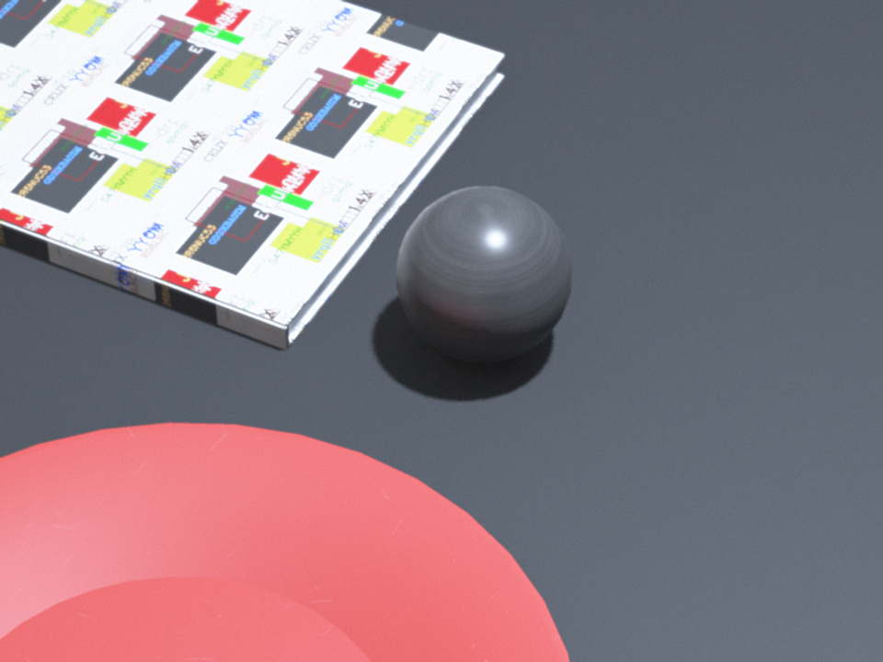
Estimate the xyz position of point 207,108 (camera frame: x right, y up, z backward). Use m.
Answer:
(-0.083, 0.079, -1.007)

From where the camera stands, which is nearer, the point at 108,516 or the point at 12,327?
the point at 108,516

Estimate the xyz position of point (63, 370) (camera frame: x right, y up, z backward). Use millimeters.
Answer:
(-123, -13, -929)

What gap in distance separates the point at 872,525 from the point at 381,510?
15.2cm

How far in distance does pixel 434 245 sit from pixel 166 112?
0.15 m

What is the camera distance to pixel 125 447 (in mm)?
881

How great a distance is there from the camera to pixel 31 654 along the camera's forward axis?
84.0cm

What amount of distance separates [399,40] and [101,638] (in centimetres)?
28.5

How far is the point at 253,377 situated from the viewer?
0.93 metres

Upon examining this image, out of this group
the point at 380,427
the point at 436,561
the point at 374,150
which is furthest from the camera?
the point at 374,150

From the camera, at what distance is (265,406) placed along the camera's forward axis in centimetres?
91.7

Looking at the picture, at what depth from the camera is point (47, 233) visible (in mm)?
960

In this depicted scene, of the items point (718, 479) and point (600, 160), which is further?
point (600, 160)

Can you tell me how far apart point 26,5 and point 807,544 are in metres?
0.37

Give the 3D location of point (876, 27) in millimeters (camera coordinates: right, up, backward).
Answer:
(161, 112, -1055)

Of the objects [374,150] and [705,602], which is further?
[374,150]

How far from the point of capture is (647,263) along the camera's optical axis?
965 mm

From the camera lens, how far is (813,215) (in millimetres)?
981

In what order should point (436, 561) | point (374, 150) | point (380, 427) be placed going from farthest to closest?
point (374, 150) > point (380, 427) > point (436, 561)

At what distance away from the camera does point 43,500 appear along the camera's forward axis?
870 millimetres

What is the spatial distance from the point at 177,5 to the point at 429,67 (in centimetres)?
10.0

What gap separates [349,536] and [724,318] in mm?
162

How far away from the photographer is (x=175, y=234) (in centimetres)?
96.0
